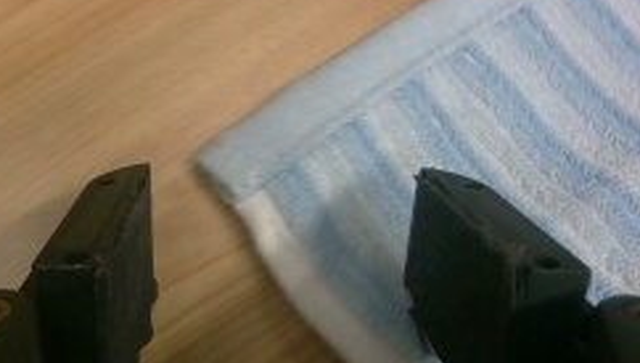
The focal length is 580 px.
Prompt: Now find how far the surface at (390, 226) is from the surface at (477, 11).
(a) 7 centimetres
(b) 11 centimetres
(c) 18 centimetres
(d) 30 centimetres
Response: a

Prompt: How far does the surface at (99, 70) sit from the surface at (14, 38) in centimetres? A rough figure will do.
Response: 2 centimetres

Prompt: Distance of the surface at (27, 226) from the lens?
(a) 23 centimetres
(b) 11 centimetres
Response: b

Prompt: what is distance of the surface at (442, 19) to the camera
(a) 7 centimetres
(b) 3 centimetres
(c) 15 centimetres
(d) 2 centimetres
Response: c

Prompt: Compute the norm of the vector from the surface at (601, 38) to the surface at (27, 226).
(a) 30 centimetres
(b) 14 centimetres
Response: b

Prompt: How far off is the surface at (99, 70) from whoever took this picture?
(a) 17 centimetres
(b) 8 centimetres
(c) 6 centimetres
(d) 12 centimetres
Response: d

